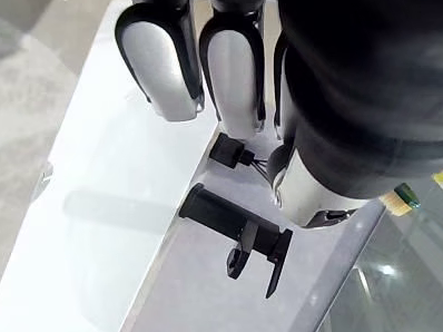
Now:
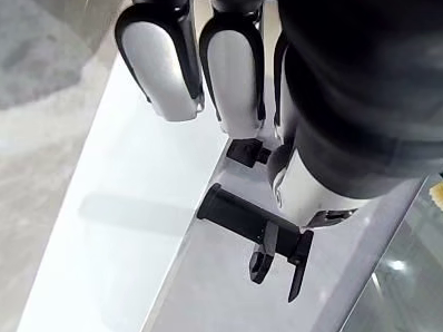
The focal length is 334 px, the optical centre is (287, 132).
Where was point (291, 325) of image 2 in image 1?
[271, 323]
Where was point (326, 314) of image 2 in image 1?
[306, 313]
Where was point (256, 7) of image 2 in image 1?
on the gripper
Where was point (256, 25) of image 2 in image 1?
on the gripper
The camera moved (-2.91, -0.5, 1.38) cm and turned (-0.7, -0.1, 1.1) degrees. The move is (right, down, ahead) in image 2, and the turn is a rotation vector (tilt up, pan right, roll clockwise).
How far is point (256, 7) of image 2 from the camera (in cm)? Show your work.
Same point in image 1: it moves with the camera, so can't triangulate
Depth ≈ 9.1 cm
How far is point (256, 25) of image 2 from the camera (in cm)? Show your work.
Same point in image 1: it moves with the camera, so can't triangulate
Depth ≈ 9.4 cm
